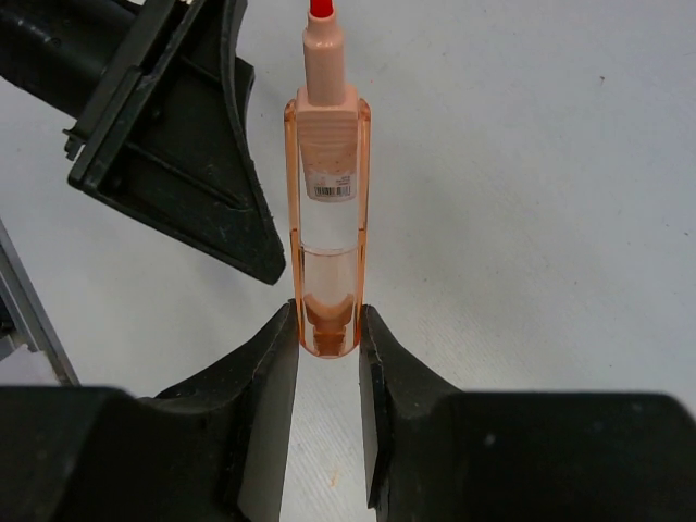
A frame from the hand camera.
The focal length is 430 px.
What distance is point [526, 484] from the camera at? Roughly is fine.
~30 millimetres
What distance is point [660, 173] from the camera at? Roughly is fine.
~350 millimetres
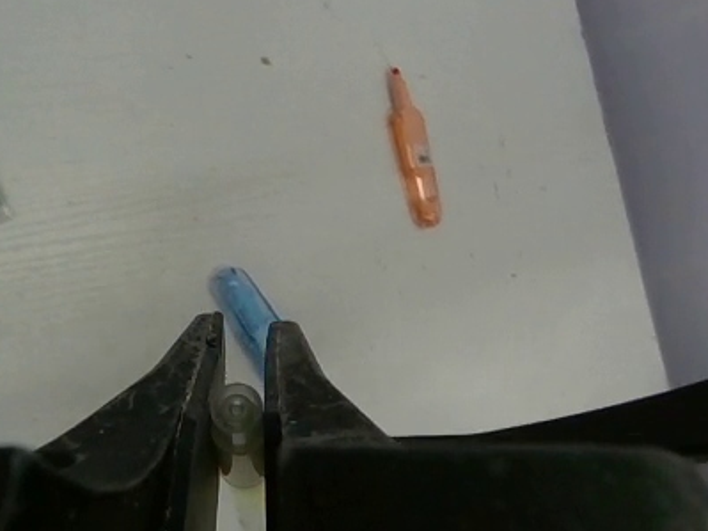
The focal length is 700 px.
What distance is point [94, 450] from the camera at? Roughly is fine.
~76 millimetres
What distance is point [593, 110] from the camera at? Roughly is fine.
~687 millimetres
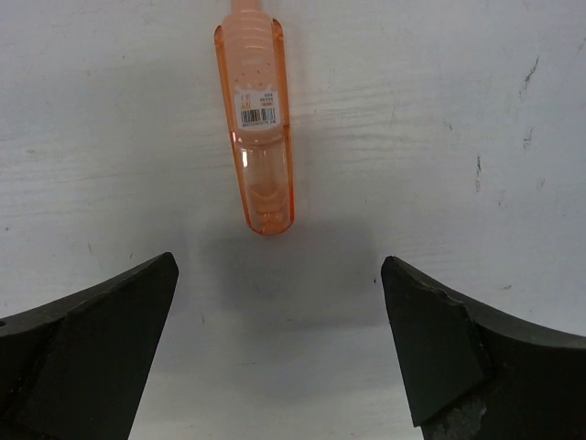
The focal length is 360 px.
What distance is point [471, 304] from the camera at? Roughly is fine.
~94 millimetres
What distance is point [265, 40] from the camera at? Roughly is fine.
~135 millimetres
